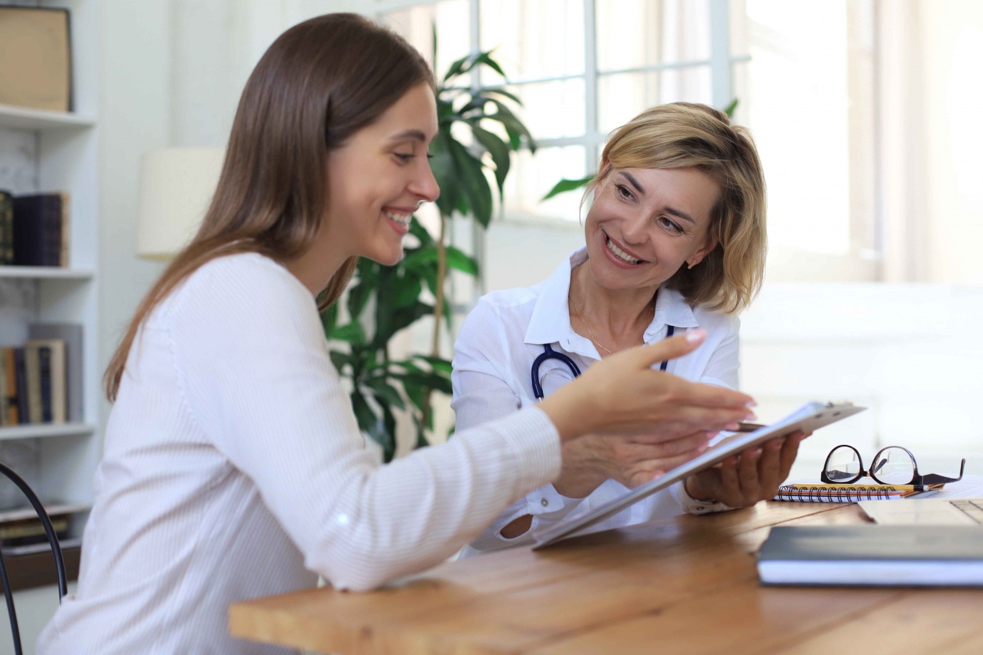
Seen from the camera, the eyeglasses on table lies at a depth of 1.7 metres.
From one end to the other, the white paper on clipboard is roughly 0.3 metres.
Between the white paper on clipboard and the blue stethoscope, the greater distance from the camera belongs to the blue stethoscope.
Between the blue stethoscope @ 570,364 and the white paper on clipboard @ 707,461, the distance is 0.5 metres.
